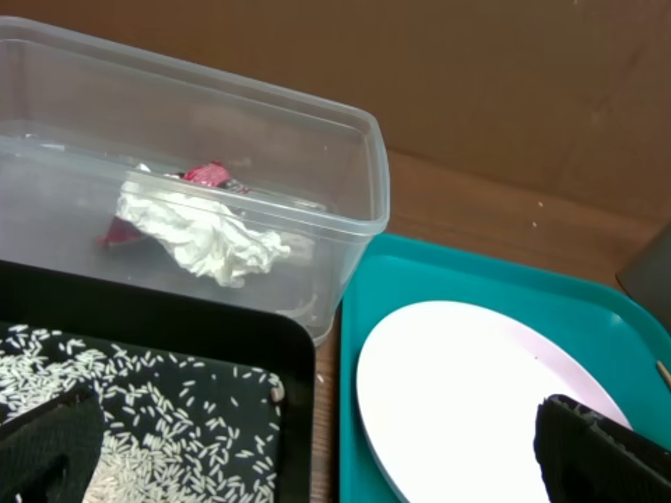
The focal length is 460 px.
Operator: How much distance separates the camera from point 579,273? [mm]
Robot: Roughly 495 mm.
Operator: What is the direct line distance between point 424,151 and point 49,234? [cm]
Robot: Roughly 46.9 cm.
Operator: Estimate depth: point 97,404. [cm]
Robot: Roughly 9.3 cm.
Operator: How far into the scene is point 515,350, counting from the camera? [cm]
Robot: Roughly 34.5 cm.
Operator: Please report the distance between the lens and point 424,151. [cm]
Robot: Roughly 61.4 cm.
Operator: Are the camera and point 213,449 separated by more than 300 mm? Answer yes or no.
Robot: No.
